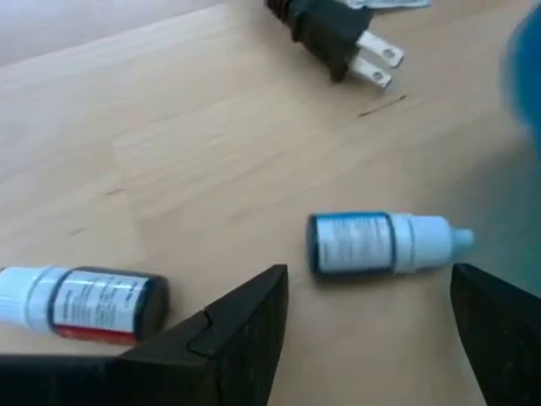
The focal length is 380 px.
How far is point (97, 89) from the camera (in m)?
0.137
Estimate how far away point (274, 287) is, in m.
0.091
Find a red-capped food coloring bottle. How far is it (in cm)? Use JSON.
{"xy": [100, 304], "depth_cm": 9.2}
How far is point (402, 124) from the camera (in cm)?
13.8
